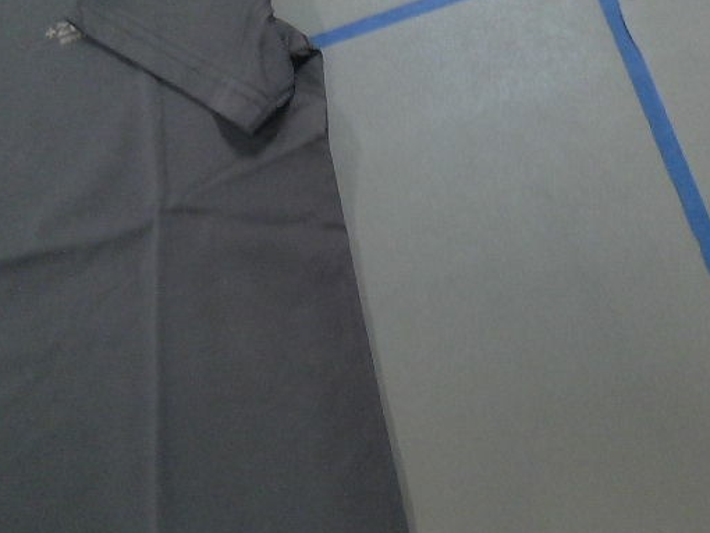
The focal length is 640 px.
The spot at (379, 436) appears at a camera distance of 12.2 inches.
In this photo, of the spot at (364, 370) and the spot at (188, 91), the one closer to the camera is the spot at (364, 370).
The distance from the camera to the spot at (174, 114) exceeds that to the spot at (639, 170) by 2.8 inches.
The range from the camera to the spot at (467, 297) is 12.6 inches.
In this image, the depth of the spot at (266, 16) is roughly 15.6 inches.
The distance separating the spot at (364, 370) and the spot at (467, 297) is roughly 2.5 inches.
